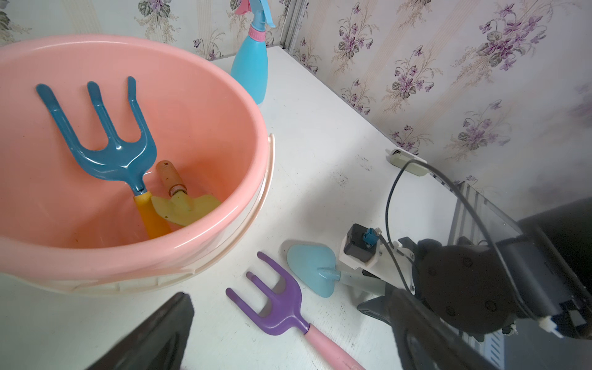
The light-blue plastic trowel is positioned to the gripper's right.
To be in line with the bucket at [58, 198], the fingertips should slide 22.2 centimeters left.
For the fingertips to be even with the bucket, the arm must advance 10.7 centimeters.
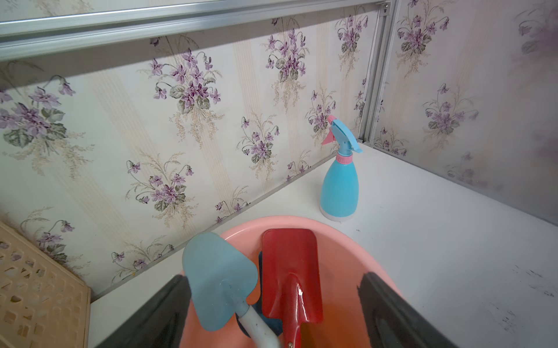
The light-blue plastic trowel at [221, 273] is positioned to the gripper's left.
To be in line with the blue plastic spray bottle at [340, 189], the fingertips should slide 13.4 centimeters right.
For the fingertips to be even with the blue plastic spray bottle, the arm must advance 28.2 centimeters.
